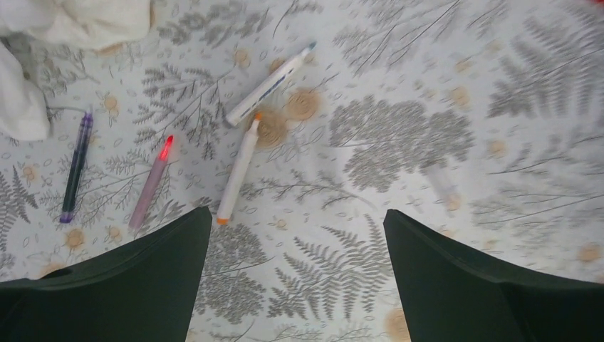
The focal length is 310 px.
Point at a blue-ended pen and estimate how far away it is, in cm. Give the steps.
Pixel: (78, 159)
Edges: (65, 223), (89, 111)
Size in the image = √((89 − 65)² + (223 − 111)²) = 115 px
Real size ≈ 11.7 cm
Depth = focal length × real size / size in the image = 310 × 11.7 / 115 = 31.5 cm
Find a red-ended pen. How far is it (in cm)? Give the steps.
Pixel: (137, 217)
Edges: (133, 228), (172, 135)
Size in the image = √((172 − 133)² + (228 − 135)²) = 101 px
Real size ≈ 10.1 cm
Depth = focal length × real size / size in the image = 310 × 10.1 / 101 = 31.0 cm
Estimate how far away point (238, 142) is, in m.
0.295
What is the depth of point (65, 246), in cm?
32.1
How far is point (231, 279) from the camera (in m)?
0.311
